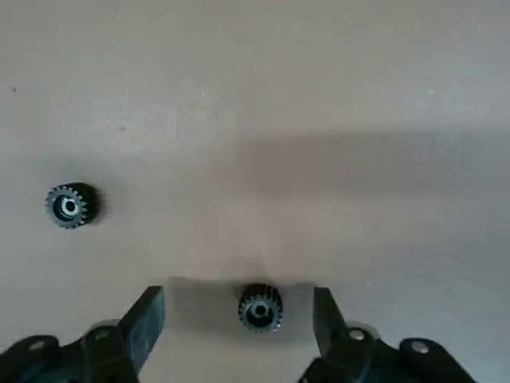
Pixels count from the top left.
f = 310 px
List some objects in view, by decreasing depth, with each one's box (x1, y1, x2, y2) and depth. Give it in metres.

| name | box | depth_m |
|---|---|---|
| black gear | [45, 183, 100, 229] | 0.154 |
| black gear | [238, 283, 283, 333] | 0.151 |

